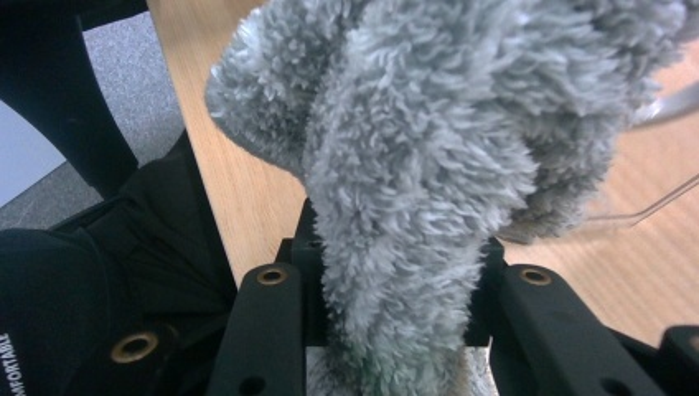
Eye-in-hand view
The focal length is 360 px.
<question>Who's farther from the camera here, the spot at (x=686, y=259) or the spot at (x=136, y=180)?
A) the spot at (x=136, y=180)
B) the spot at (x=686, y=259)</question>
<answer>A</answer>
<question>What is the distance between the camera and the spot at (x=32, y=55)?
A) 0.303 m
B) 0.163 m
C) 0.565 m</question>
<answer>A</answer>
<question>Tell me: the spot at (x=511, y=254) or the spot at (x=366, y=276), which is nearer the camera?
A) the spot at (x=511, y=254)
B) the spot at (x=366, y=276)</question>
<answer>B</answer>
